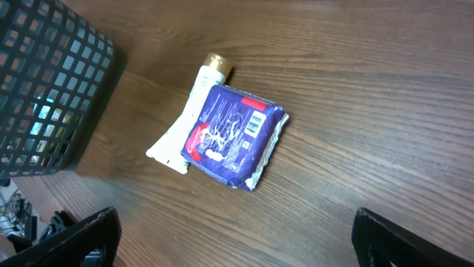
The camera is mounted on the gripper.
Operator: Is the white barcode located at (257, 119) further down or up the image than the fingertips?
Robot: Up
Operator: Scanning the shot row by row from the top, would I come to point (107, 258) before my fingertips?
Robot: No
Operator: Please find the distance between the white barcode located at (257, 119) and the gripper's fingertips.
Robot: 23.8 cm
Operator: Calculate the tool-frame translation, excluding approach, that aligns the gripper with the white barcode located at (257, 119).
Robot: 2.9 cm right, then 4.7 cm down
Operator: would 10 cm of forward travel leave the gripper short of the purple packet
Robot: Yes
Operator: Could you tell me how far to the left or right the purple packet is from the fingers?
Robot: 0.4 cm left
